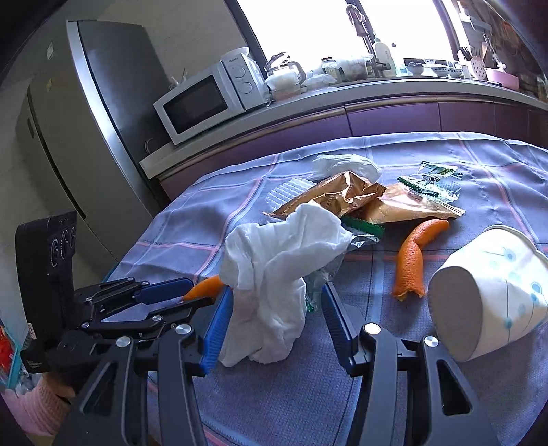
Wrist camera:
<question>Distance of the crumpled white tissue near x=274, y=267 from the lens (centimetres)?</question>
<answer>about 12.0 cm</answer>
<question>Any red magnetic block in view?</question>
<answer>no</answer>
